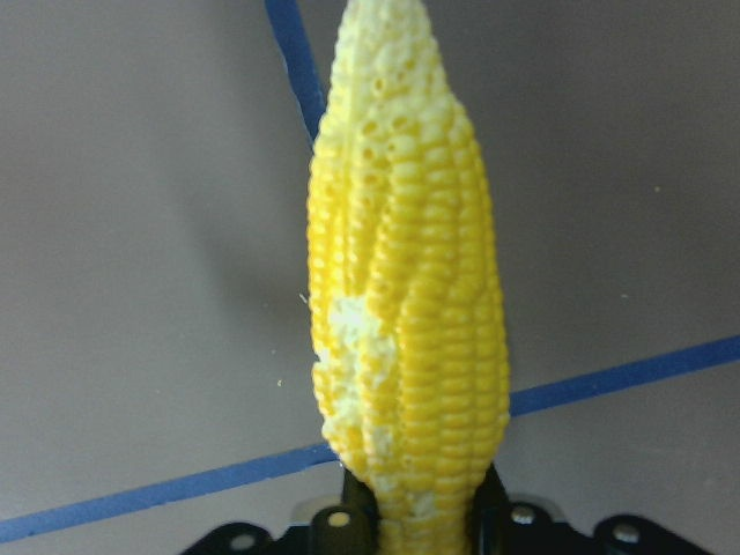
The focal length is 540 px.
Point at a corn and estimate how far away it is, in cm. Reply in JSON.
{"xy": [412, 367], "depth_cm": 11.7}
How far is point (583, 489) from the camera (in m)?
0.218
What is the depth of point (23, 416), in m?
0.217
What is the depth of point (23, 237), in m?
0.199
